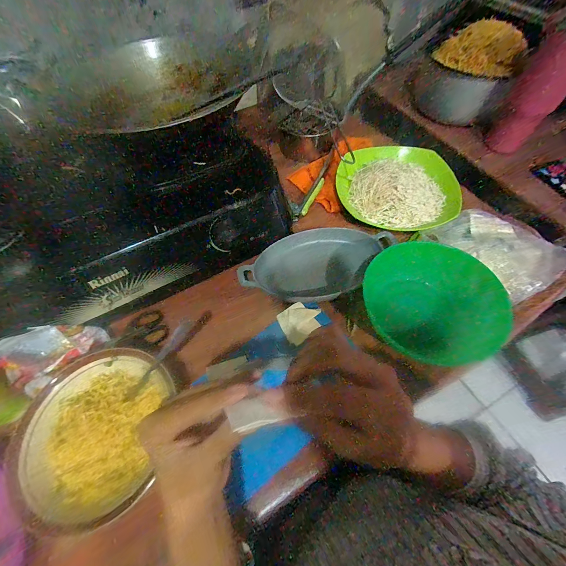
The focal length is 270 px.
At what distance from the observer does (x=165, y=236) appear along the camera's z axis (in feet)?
1.41

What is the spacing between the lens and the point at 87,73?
1.451 feet

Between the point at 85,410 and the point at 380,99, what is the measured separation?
0.99 m

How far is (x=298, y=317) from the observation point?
39.8cm

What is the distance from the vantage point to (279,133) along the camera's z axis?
0.60 m

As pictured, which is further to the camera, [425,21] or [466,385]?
[425,21]

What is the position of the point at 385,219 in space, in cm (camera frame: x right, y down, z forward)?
(18.2, -11.2, 48.0)

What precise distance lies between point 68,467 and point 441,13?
1.15 metres

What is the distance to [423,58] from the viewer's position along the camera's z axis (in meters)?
0.68

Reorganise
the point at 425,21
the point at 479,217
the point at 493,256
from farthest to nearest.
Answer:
the point at 425,21
the point at 479,217
the point at 493,256

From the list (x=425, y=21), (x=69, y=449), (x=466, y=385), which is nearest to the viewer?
(x=69, y=449)

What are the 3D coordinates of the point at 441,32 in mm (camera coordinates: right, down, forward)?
(401, -633, 683)

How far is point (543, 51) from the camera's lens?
0.52 meters

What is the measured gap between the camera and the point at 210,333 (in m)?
0.41

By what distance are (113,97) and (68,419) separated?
1.649 feet

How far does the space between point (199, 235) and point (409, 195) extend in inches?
14.66

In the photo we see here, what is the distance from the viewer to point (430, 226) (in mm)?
457

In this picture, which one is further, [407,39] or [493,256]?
[407,39]

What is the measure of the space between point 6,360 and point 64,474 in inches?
6.19

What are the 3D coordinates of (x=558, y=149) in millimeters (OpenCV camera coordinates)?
(430, -208, 422)

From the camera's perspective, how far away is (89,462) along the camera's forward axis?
0.30 meters

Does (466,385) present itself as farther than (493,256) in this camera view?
Yes

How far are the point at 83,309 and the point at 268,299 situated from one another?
27.0 cm
